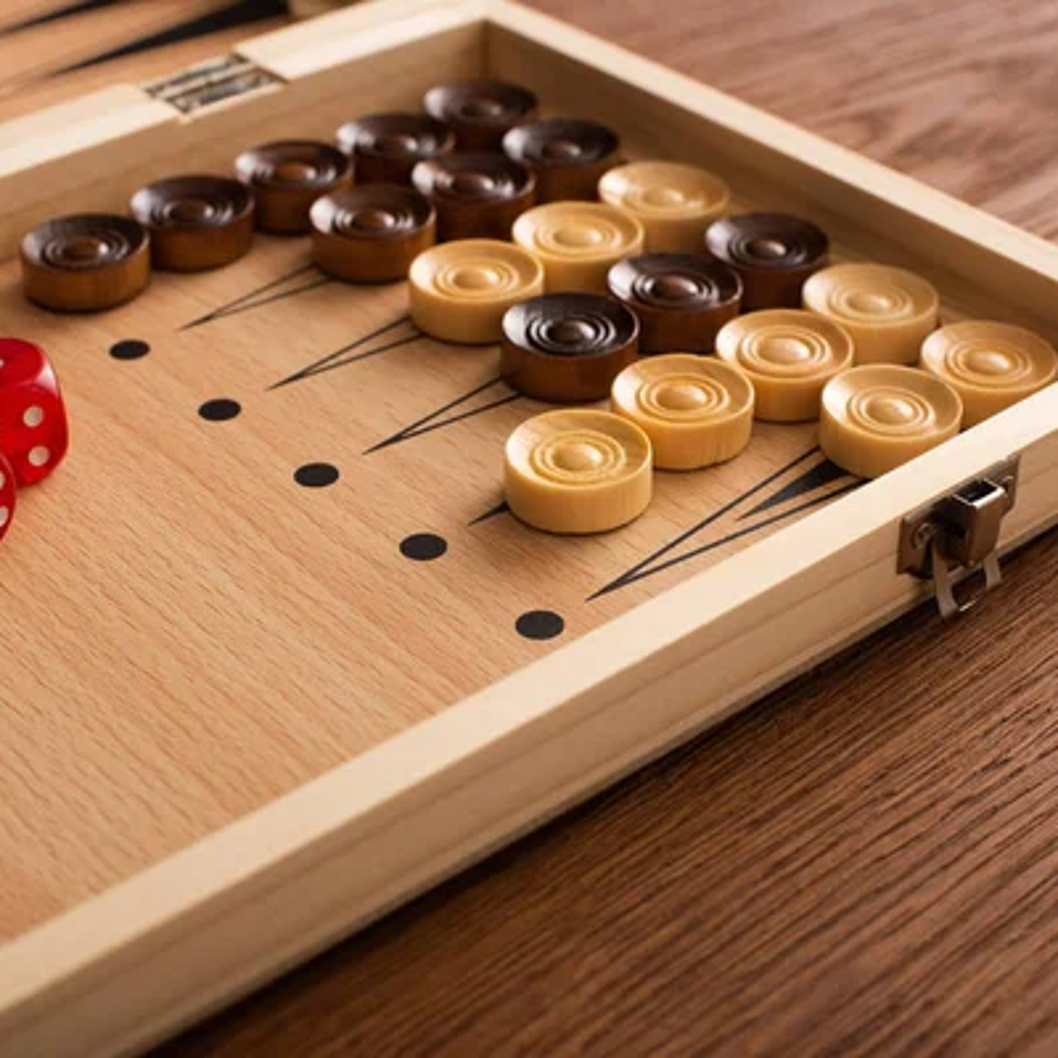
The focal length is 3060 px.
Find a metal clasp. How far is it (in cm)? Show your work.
Location: (961, 538)
Endpoints: (940, 614), (1011, 456)
Size in the image = sqrt((1011 - 940)**2 + (614 - 456)**2) = 173 px
True size ~ 2.1 cm
Depth = focal length * true size / size in the image = 3060 * 2.1 / 173 = 37.1 cm
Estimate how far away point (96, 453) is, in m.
0.401
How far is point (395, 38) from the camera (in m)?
0.480
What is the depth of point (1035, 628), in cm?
37.9
